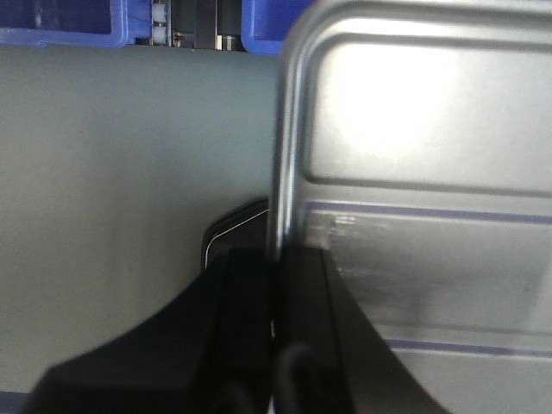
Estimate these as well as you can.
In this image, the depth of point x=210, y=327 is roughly 2.9 in.
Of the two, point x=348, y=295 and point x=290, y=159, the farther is point x=290, y=159.
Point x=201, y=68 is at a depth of 35.2 in.
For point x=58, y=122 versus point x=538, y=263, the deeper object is point x=58, y=122.
